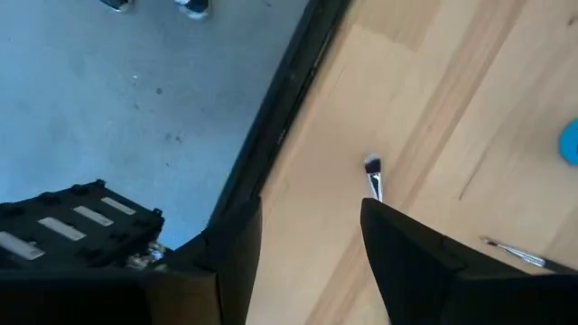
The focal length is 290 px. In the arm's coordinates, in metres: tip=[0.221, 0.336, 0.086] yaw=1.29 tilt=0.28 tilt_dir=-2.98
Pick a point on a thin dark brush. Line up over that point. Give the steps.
Thin dark brush: at (375, 181)
Where the gripper would land: (320, 172)
Error right in the image ≈ 0.038 m
Error up in the image ≈ -0.006 m
Image right, in the arm's axes = (cos(yaw), sin(yaw)) = (cos(1.29), sin(1.29)) = (0.277, 0.961)
Image up, in the arm's axes = (-sin(yaw), cos(yaw)) = (-0.961, 0.277)
Move = error right × image right + error up × image up = 0.038 × (0.277, 0.961) + (-0.006) × (-0.961, 0.277) = (0.016, 0.035) m
New position = tip + move = (0.221, 0.336) + (0.016, 0.035) = (0.237, 0.371) m
Length of the move = √(0.016² + 0.035²) = 0.038 m
Lined up before moving (within 0.02 m)? 0.038 ≥ 0.02, so no
